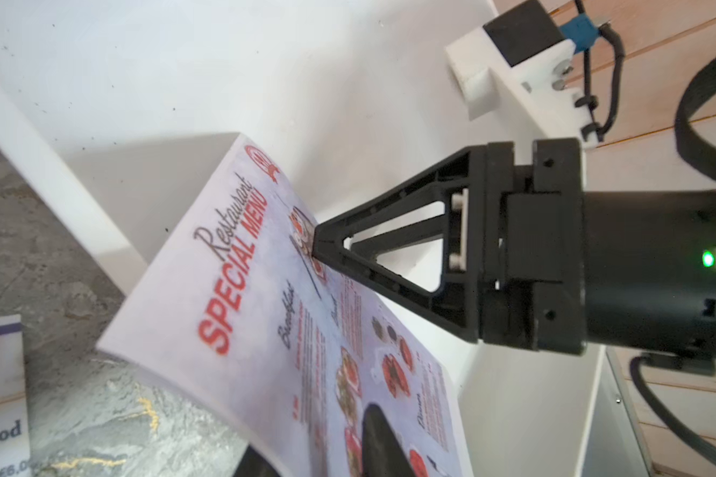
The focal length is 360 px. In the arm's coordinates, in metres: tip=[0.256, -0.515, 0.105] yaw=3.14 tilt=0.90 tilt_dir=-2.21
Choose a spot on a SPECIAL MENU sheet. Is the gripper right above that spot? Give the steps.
SPECIAL MENU sheet: at (240, 324)
Going straight down, the gripper lands at: (321, 420)
Gap right in the image ≈ -0.020 m
Gap up in the image ≈ 0.024 m
Image right, in the arm's axes = (cos(yaw), sin(yaw)) = (cos(3.14), sin(3.14)) = (-1.000, 0.002)
Image up, in the arm's axes = (-sin(yaw), cos(yaw)) = (-0.002, -1.000)
Move = gap right * image right + gap up * image up = -0.020 * (-1.000, 0.002) + 0.024 * (-0.002, -1.000) = (0.020, -0.024) m
Goal = tip + move = (0.256, -0.515) + (0.020, -0.024) = (0.276, -0.539) m
Length of the move = sqrt(0.020^2 + (-0.024)^2) = 0.031 m
Lined up (within 0.02 m)? 0.031 >= 0.02, so no
